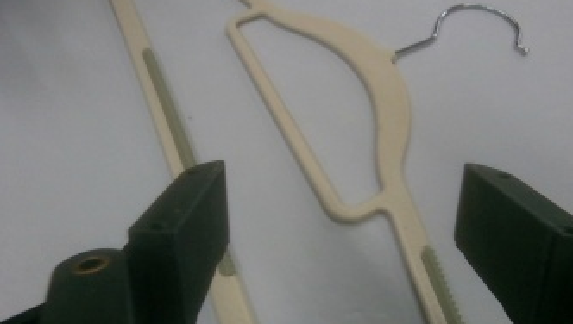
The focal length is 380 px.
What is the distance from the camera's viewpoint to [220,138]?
0.188 m

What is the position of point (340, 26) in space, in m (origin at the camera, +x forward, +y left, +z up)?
(0.220, -0.032, 0.080)

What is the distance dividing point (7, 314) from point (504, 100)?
240 mm

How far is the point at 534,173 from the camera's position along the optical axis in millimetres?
158

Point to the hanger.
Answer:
(389, 97)

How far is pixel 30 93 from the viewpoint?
0.721ft

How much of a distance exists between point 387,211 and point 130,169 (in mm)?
122

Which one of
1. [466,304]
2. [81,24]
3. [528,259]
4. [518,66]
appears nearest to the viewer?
[528,259]

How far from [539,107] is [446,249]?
0.092 metres

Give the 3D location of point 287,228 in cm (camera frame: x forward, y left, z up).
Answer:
(15.9, -0.1, -2.8)

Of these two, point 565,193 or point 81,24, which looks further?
point 81,24

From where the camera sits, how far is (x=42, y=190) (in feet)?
0.603

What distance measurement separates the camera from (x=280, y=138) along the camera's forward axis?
0.184m

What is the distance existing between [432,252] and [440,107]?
0.253ft

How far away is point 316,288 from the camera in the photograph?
0.144m

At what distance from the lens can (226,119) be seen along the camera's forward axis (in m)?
0.194

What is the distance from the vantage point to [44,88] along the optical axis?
22.0cm

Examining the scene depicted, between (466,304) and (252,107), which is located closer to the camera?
(466,304)
